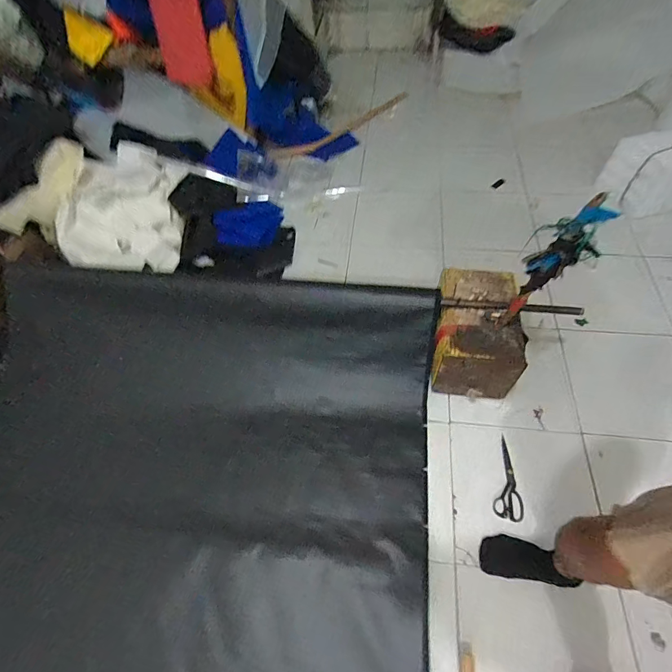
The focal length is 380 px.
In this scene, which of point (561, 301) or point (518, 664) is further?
point (561, 301)

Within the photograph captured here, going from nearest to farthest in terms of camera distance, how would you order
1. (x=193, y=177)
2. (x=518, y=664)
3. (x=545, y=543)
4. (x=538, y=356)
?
(x=518, y=664), (x=545, y=543), (x=538, y=356), (x=193, y=177)

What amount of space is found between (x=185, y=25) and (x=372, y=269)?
1.156 meters

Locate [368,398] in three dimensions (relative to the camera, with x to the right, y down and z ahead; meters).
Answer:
(0.107, 0.204, 1.232)

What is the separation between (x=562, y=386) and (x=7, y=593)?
6.252ft

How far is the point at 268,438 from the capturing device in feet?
3.803

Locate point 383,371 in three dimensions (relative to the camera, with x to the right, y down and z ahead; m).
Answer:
(0.155, 0.117, 1.242)

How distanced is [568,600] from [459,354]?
25.60 inches

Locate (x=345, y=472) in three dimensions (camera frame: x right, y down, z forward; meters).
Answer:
(0.028, 0.405, 1.125)

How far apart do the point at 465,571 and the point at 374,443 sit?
407 mm

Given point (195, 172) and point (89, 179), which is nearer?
point (89, 179)

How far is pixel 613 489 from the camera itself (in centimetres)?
106.8

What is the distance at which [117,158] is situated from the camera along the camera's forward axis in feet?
5.724

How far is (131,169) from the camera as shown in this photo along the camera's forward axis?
1.748m

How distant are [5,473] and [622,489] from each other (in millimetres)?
1968

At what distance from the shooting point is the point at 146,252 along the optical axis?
1592 mm

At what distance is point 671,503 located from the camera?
1.633ft

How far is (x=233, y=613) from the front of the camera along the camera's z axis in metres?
0.972

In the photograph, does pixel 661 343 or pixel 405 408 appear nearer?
pixel 405 408

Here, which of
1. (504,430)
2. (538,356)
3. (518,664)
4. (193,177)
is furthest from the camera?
(193,177)

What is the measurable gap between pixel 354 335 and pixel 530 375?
620mm

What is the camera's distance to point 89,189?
5.242 ft

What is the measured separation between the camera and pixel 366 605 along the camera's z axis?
3.174 ft
